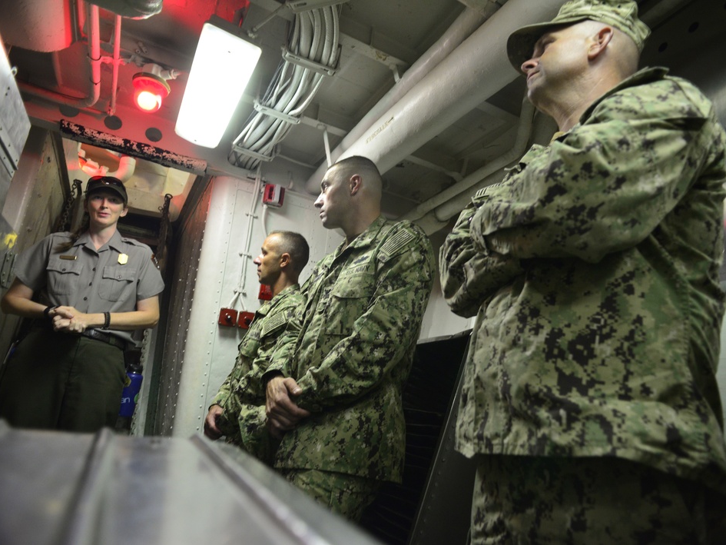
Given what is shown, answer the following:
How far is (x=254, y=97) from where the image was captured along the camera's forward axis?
3.28 metres

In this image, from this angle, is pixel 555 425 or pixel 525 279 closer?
pixel 555 425

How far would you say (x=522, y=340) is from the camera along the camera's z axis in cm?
104

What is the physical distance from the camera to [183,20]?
9.35ft

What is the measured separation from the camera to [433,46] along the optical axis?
2.59m

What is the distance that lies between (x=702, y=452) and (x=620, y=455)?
15cm

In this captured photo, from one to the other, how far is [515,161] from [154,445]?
297cm

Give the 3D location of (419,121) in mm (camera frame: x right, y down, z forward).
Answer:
(329, -876, 2616)

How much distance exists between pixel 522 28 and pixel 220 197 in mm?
2867

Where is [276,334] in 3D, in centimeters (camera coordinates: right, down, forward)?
(-52, 38, 270)

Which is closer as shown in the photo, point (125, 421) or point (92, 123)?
point (92, 123)

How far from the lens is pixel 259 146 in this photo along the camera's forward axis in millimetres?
3530

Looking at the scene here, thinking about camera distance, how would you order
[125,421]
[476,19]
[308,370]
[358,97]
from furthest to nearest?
[125,421] > [358,97] > [476,19] > [308,370]

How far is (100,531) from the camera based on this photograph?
264mm

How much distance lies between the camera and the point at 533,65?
4.85ft

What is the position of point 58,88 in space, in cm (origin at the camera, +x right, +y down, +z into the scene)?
(-224, -135, 326)

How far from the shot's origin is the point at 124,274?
2706 mm

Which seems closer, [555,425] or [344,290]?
[555,425]

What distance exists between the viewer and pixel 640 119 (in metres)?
1.02

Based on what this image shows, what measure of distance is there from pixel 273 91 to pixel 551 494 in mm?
2779

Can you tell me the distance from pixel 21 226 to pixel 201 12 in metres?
1.90

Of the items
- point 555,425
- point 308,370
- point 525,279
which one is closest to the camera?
point 555,425

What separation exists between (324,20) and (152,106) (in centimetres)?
144
